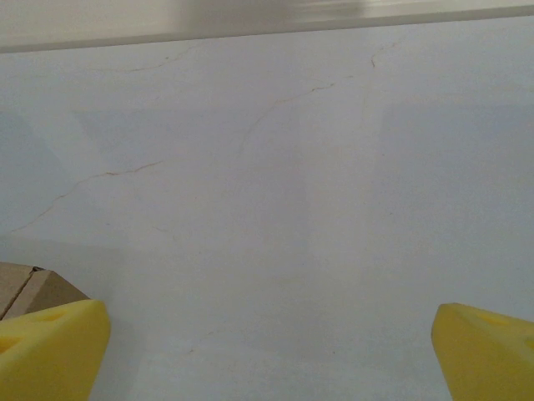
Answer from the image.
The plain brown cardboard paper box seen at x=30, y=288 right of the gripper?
no

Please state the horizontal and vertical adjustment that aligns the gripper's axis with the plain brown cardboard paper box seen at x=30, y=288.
It's 10.5 cm to the left and 2.7 cm down in the gripper's frame.

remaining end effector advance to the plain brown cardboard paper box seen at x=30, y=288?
About 4.0 cm, forward only.

